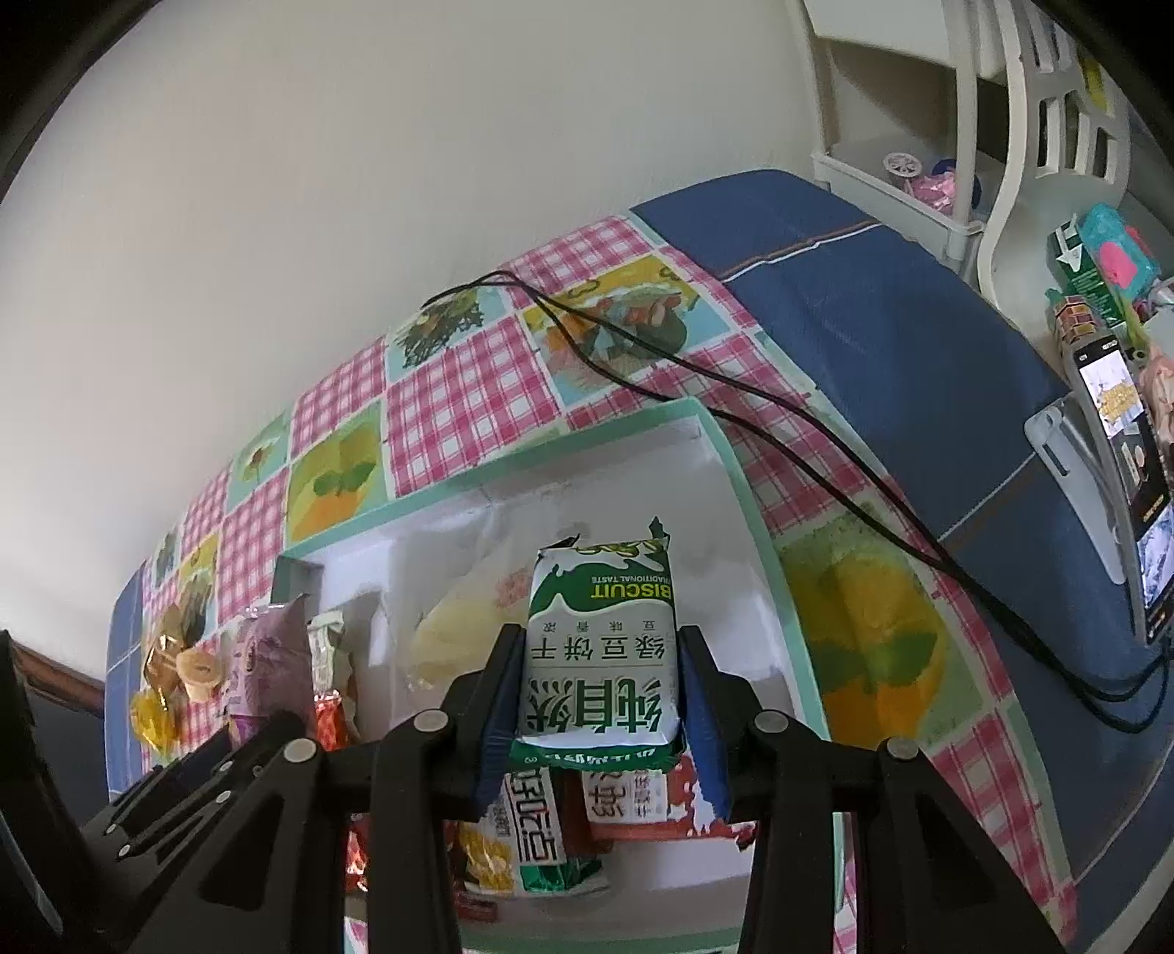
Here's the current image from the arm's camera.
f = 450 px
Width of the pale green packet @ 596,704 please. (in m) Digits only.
0.036
